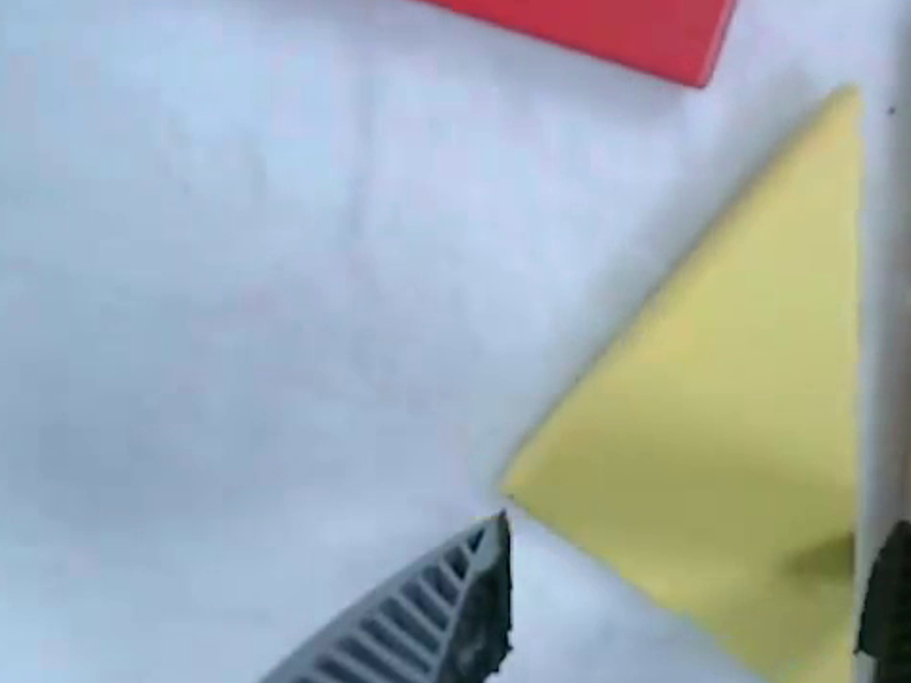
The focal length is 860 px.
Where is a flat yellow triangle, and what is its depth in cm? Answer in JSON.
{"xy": [735, 449], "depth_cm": 12.8}
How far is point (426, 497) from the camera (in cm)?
13.4
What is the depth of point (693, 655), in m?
0.14
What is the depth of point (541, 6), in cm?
10.1
